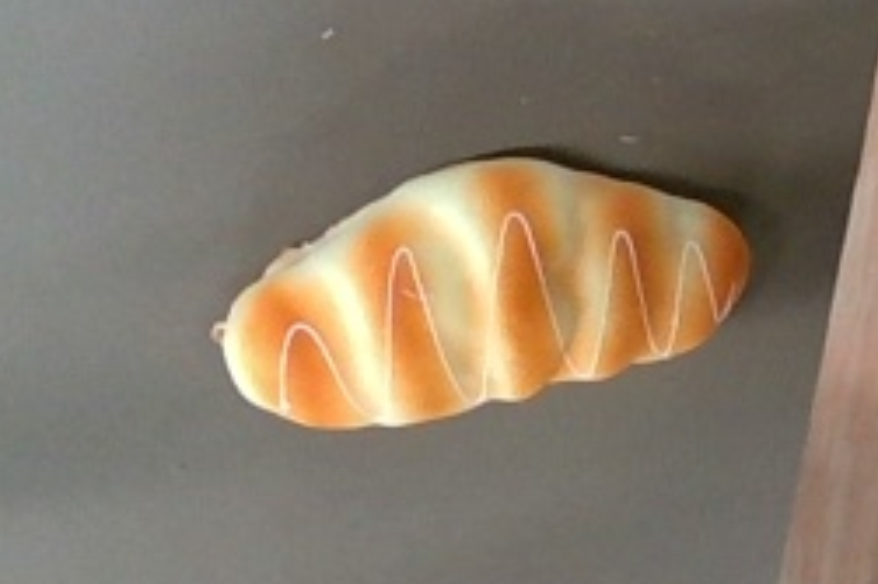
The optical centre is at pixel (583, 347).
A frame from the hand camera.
Q: Where would the bread roll be in the camera's coordinate system (x right, y down, z forward)? Give x, y, z in cm.
A: (-2.3, -1.4, 32.5)
